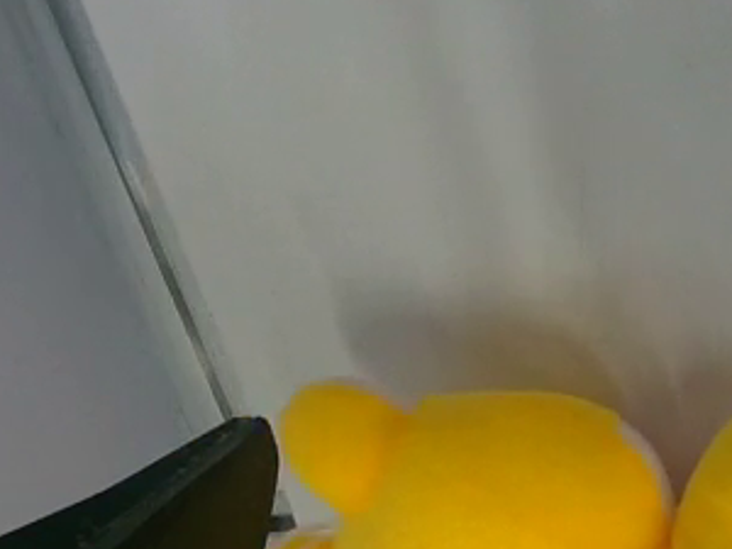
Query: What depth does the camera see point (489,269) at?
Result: 29.0cm from the camera.
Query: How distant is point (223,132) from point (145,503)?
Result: Approximately 22.5cm.
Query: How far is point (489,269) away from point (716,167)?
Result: About 7.6cm, straight-line.
